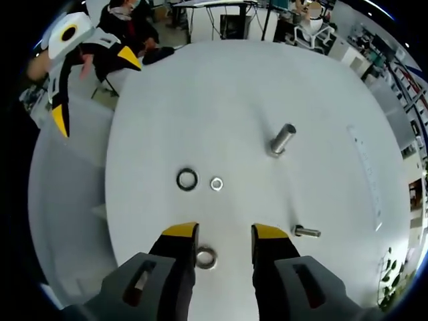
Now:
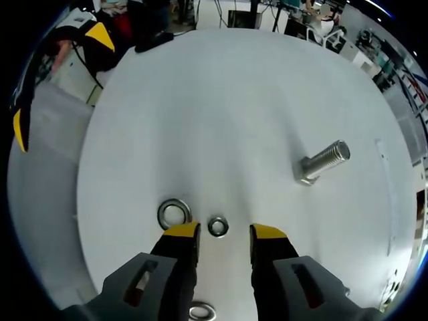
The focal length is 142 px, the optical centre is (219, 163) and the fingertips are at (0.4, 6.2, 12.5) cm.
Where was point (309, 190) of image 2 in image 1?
[278, 161]
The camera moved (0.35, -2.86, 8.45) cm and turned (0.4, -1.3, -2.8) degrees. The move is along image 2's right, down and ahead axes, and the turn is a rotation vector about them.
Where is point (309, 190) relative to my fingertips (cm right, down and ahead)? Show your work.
Same point in image 1: (278, 161)
Lens distortion: too large to triangulate
Depth by eye ≈ 13.1 cm
Right of the camera ≈ 9.9 cm
Down from the camera ≈ 3.0 cm
From the fingertips = (right, down, depth) − fingertips = (9.9, 3.0, 13.1) − (0.4, 6.2, 12.5) = (9.5, -3.2, 0.6) cm
Would closing now pinch that exact spot? no
